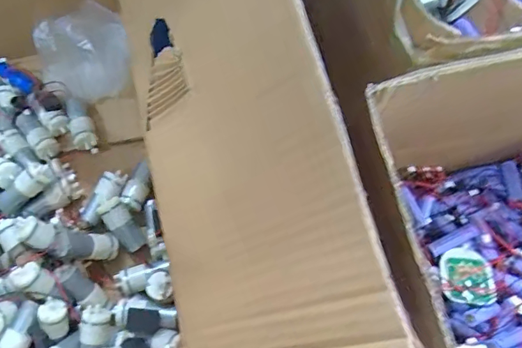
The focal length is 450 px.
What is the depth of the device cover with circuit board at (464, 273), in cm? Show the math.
Opposite edges: (467, 248), (467, 305)
Real size ≈ 5.6 cm
Size in the image = 305 - 248 = 57 px
Distance from the camera = focal length · real size / size in the image = 450 · 5.6 / 57 = 44.2 cm
